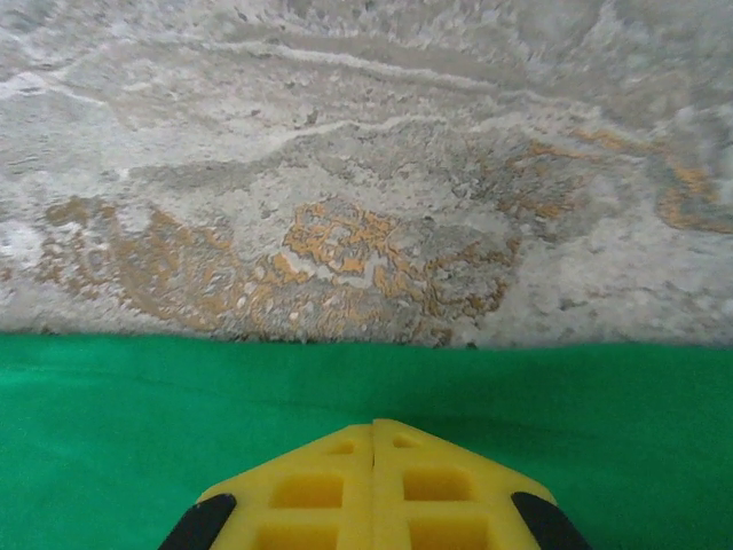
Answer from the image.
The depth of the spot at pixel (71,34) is 10.6 centimetres.
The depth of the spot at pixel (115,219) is 11.2 centimetres.
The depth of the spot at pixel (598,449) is 8.8 centimetres.
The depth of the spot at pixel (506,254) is 9.0 centimetres.
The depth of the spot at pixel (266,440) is 10.5 centimetres.
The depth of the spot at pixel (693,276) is 8.2 centimetres.
